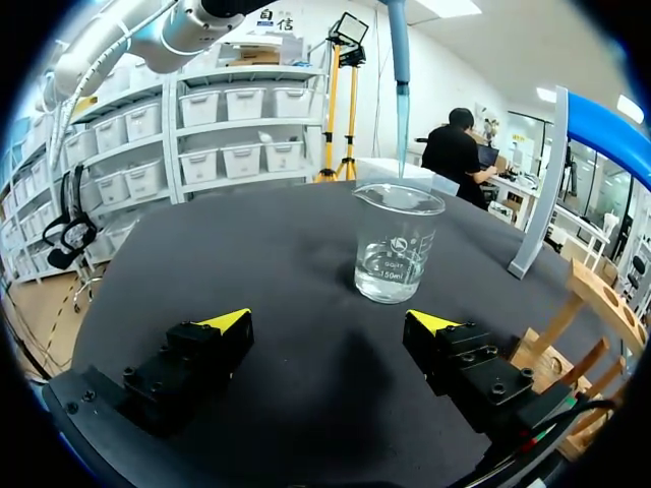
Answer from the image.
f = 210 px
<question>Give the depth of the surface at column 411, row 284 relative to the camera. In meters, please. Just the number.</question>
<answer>0.156</answer>
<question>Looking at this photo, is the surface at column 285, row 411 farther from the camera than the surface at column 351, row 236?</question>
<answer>no</answer>
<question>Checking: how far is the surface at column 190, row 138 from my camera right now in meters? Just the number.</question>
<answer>1.383</answer>
